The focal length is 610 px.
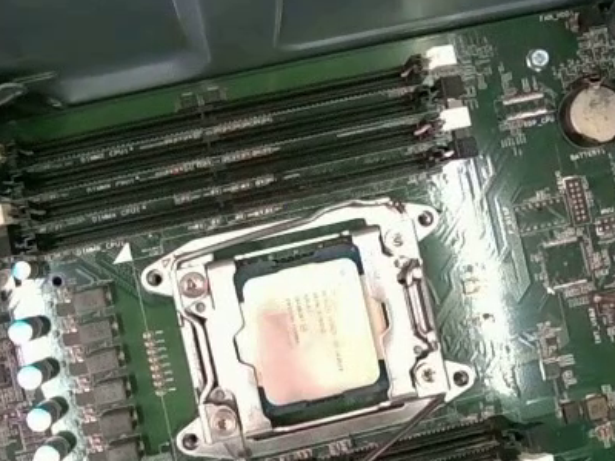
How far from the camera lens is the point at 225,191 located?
0.679 ft

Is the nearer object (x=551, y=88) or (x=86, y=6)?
(x=86, y=6)

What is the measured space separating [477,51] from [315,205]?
8.0cm

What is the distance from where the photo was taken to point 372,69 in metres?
0.21

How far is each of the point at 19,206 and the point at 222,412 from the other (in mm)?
94

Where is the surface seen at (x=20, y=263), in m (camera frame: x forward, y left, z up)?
(0.194, 0.093, -0.011)

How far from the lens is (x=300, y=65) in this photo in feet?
0.69

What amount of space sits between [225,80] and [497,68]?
9.6 cm

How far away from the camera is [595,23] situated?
221 millimetres

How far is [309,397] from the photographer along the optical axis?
200mm

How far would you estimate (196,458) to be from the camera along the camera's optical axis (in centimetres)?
20.3

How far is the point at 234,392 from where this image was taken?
200 millimetres

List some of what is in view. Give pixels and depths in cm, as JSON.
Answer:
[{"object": "cpu", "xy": [311, 334], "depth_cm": 20.0}, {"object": "green motherboard", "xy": [597, 252], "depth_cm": 21.9}, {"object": "metal-framed socket", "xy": [197, 374], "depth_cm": 20.1}]

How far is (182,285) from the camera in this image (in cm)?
20.2

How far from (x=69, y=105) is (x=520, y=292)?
0.17 m

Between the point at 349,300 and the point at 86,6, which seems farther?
the point at 349,300

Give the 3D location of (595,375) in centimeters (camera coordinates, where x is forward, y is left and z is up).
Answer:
(21.6, -10.2, -5.1)
